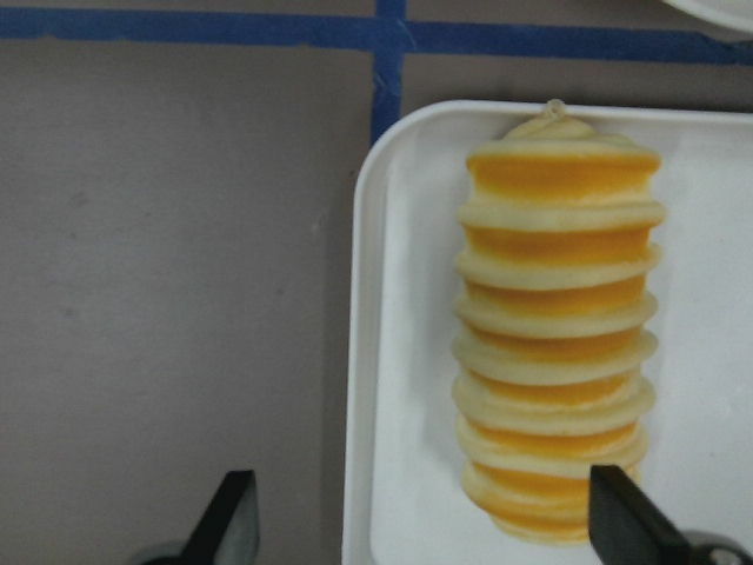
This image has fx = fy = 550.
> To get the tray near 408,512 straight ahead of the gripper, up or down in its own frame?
down
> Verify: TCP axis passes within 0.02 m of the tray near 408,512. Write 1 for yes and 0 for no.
0
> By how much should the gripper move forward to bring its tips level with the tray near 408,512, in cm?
7.1 cm
